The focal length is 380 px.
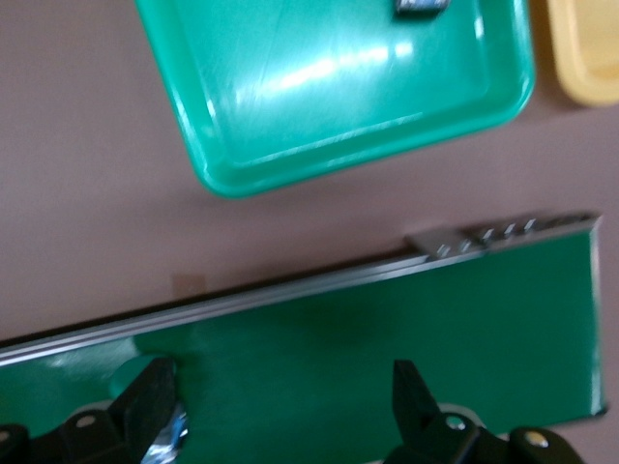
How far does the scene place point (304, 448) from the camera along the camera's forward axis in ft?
0.920

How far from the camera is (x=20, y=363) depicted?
0.261 meters

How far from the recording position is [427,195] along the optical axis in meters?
0.305

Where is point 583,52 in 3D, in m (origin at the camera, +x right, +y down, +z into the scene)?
(0.203, -0.136, 0.278)

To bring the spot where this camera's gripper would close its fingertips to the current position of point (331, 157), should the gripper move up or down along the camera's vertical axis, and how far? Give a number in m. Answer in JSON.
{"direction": "up", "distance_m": 0.117}

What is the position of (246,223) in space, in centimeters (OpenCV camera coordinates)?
(-5.4, -0.8, 30.9)

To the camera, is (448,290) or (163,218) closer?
(448,290)

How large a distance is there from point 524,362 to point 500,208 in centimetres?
12.1

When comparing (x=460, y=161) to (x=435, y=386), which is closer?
(x=435, y=386)

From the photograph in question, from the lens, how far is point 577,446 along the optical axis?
37.3cm

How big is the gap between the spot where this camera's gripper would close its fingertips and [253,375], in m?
0.115

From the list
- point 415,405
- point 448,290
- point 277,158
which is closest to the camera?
point 415,405

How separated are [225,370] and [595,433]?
0.372m

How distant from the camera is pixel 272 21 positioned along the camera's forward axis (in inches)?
10.65

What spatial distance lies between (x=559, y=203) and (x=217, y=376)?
304mm

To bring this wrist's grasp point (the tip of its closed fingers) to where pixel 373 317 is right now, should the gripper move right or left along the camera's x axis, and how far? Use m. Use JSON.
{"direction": "right", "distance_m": 0.053}

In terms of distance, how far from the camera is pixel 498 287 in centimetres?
25.5

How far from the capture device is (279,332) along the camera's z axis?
0.849ft

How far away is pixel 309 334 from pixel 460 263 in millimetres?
113

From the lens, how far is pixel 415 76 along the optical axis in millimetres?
281

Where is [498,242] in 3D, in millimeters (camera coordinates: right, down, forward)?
(125, 6, 250)

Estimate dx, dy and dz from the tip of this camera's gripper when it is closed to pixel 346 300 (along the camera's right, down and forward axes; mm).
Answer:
(34, -15, 90)

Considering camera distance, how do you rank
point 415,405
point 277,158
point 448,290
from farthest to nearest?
point 277,158 > point 448,290 > point 415,405

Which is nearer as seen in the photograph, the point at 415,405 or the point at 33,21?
the point at 415,405

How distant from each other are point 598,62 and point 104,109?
14.79 inches

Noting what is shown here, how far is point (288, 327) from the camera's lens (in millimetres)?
258

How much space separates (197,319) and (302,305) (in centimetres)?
7.2
